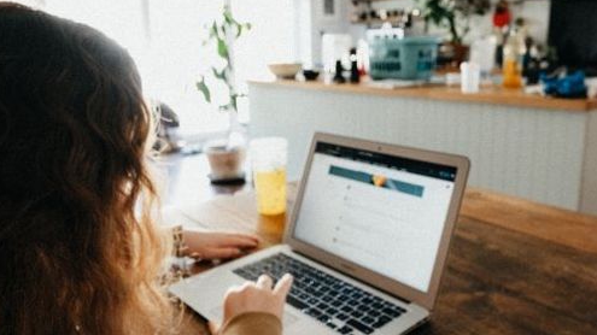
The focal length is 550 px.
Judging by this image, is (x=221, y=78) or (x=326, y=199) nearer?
(x=326, y=199)

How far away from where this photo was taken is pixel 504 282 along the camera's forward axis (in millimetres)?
882

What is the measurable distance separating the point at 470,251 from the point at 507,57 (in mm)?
2008

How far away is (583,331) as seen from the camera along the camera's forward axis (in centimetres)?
71

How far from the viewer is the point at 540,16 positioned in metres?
5.30

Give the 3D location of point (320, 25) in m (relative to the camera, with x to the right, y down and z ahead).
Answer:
(0.29, -1.80, 7.30)

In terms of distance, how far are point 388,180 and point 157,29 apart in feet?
19.0

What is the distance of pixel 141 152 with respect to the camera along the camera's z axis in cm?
54

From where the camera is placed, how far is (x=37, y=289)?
42 cm

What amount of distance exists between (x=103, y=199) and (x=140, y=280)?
106mm

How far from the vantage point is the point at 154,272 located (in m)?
0.60

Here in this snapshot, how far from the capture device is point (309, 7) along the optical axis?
284 inches

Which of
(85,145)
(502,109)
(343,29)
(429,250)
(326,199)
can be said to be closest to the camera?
(85,145)

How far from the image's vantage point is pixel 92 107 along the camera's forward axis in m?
0.50

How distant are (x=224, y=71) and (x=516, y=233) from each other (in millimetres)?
1835

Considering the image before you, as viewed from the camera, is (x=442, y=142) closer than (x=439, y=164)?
No

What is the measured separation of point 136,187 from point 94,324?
14 centimetres

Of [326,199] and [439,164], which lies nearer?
[439,164]

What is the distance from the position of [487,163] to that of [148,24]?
460cm

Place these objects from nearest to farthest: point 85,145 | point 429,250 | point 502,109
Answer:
point 85,145
point 429,250
point 502,109

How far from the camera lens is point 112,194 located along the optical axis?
506mm

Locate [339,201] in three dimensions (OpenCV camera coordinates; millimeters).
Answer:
(75, 64, 989)

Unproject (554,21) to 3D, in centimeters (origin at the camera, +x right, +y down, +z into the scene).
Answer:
(231, -131, 505)
